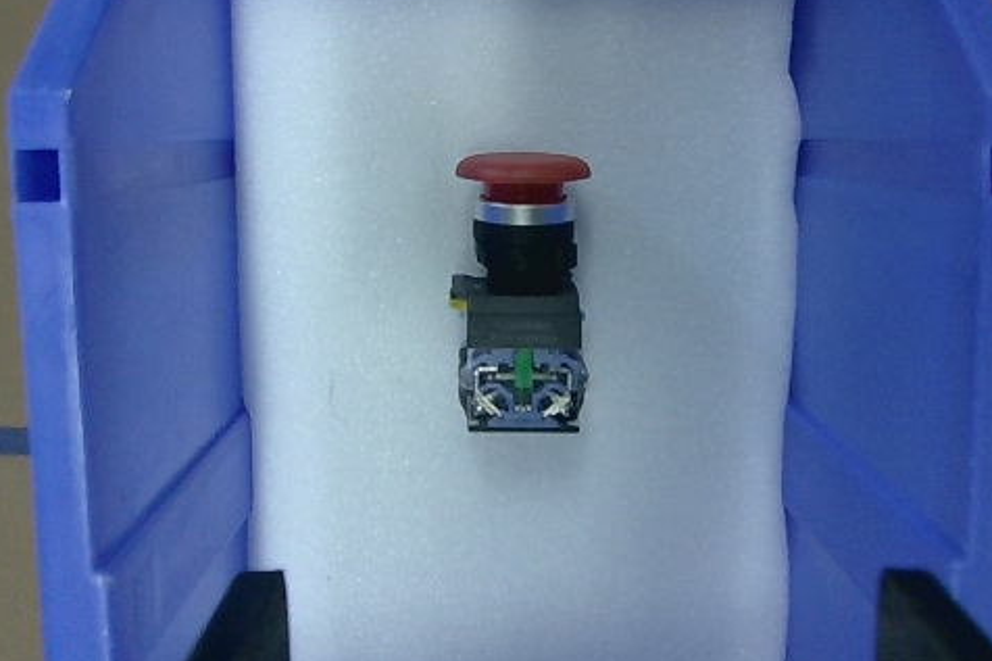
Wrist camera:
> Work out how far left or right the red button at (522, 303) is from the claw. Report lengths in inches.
0.5 in left
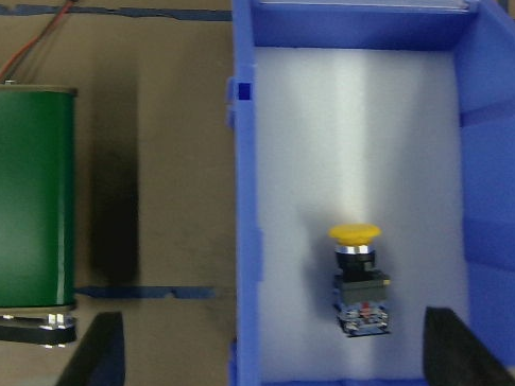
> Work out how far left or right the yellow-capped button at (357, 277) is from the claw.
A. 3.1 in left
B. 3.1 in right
B.
